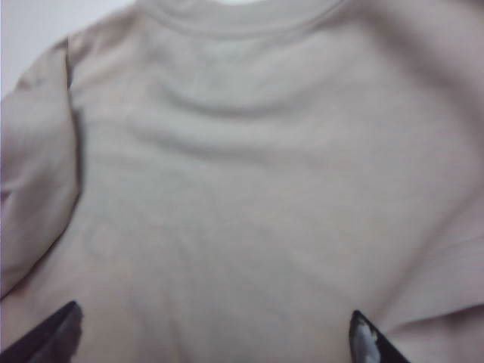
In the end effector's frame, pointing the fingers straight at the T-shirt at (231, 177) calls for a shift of 0.003 m to the left and 0.030 m down.
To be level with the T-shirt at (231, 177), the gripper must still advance 0.124 m.
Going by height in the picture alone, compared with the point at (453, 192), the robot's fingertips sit lower.
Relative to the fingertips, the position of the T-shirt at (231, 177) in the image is higher.
